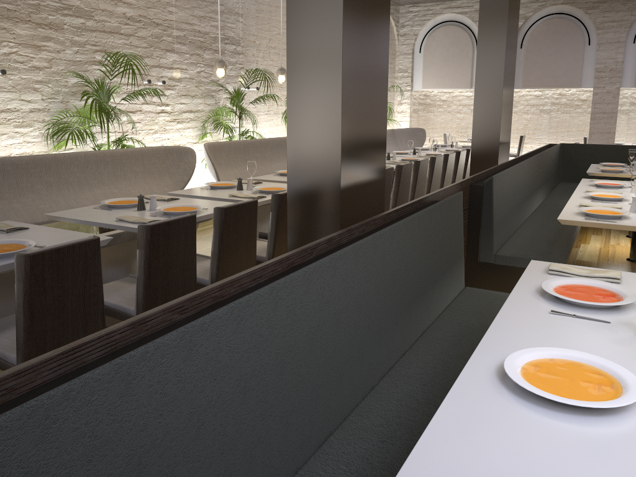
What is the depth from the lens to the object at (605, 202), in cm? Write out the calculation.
Opposite edges: (591, 201), (618, 203)
True size across the line of sight ≈ 21.2 cm
Size in the image = √((618 − 591)² + (203 − 201)²) = 27 px
Focal length ≈ 550 px
Distance from the camera = focal length × true size / size in the image = 550 × 21.2 / 27 = 431.9 cm
